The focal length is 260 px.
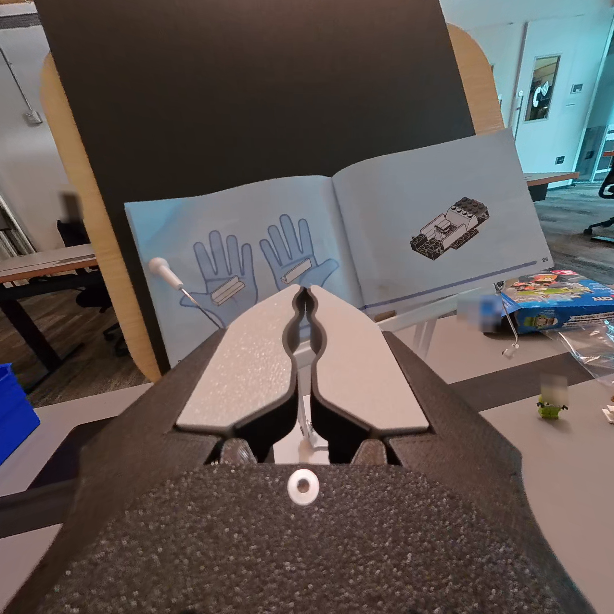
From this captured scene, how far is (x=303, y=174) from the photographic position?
0.600 ft

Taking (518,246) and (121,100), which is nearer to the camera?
(121,100)

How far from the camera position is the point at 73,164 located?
0.150 meters

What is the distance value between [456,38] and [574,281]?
1.416 feet

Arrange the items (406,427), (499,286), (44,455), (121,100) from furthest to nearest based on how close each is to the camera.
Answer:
(44,455) → (499,286) → (121,100) → (406,427)

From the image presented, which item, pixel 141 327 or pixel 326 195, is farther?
pixel 326 195

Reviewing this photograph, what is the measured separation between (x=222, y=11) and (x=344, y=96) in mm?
94

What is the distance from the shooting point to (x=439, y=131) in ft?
0.701

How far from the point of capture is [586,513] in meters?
0.208

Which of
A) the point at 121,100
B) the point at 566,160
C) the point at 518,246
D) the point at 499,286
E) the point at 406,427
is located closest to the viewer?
the point at 406,427

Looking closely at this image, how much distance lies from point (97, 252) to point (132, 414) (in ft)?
0.435

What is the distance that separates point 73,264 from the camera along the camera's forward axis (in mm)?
1320

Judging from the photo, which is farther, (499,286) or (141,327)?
(499,286)

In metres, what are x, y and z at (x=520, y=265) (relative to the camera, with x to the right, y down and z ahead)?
(0.146, -0.028, 0.179)

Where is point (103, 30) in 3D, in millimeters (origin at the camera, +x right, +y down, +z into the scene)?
(-119, -161, 153)

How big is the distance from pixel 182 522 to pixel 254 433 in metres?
0.024

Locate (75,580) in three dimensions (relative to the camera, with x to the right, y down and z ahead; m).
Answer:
(-0.034, 0.040, 0.038)

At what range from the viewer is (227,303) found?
16.5 centimetres

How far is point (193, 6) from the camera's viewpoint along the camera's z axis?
0.167 meters

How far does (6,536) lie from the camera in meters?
0.257

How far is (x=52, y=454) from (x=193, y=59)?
464mm

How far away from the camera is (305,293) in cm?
11.9

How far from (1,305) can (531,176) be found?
3.426 metres
